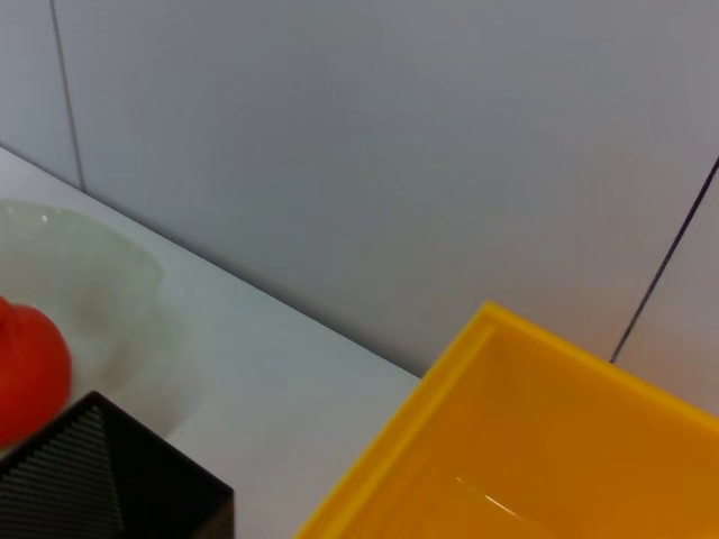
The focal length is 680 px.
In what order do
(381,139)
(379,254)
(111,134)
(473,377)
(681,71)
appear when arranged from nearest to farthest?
(681,71)
(473,377)
(381,139)
(379,254)
(111,134)

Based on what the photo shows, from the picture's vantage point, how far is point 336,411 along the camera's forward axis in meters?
0.41

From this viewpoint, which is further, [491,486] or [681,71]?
[491,486]

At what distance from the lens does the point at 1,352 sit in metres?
0.35

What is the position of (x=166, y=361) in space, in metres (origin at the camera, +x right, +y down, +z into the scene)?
(-0.107, 0.048, 0.365)

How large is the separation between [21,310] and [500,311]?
249 millimetres

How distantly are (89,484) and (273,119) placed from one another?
0.22 meters

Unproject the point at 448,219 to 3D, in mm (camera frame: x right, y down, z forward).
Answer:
(44, -28, 369)

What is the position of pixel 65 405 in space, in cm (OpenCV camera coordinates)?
(-16.7, 7.5, 38.2)

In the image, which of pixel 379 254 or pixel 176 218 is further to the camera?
pixel 176 218

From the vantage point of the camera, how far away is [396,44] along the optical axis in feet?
1.08

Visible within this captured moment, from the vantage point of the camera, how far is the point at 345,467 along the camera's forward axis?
0.38 m

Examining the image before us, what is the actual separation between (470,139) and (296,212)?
0.14m

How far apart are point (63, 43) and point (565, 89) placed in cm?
33.8

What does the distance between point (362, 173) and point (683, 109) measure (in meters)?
0.17

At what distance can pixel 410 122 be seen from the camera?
349mm

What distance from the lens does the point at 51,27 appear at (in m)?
0.46

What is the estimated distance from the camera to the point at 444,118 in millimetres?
337

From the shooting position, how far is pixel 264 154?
415mm

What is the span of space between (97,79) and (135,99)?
3.4 centimetres

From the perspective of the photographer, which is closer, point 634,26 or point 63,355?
point 634,26

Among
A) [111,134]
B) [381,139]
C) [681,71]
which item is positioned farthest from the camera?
[111,134]

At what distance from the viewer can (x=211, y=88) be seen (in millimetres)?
408
